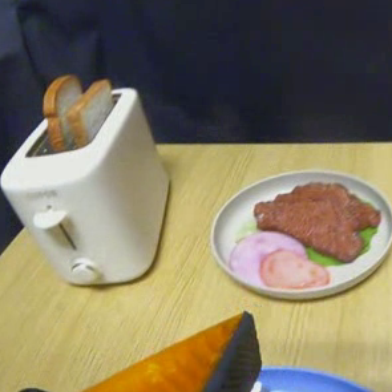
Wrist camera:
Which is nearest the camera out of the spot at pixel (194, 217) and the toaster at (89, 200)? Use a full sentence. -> Measured from the camera, the closer of the spot at pixel (194, 217) and the toaster at (89, 200) is the toaster at (89, 200).
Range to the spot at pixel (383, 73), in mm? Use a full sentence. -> Seen from the camera, the spot at pixel (383, 73) lies at a depth of 591 mm.
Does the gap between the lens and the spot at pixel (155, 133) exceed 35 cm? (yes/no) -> Yes
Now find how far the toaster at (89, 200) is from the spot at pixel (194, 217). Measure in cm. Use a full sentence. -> The straight-line distance between the spot at pixel (194, 217) and the toaster at (89, 200) is 18.6 cm.
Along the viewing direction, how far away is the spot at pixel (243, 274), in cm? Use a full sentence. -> From where the picture was taken, the spot at pixel (243, 274) is about 43.4 cm away.
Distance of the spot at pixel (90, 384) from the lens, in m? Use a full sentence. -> The estimated depth of the spot at pixel (90, 384) from the camera is 0.378 m.
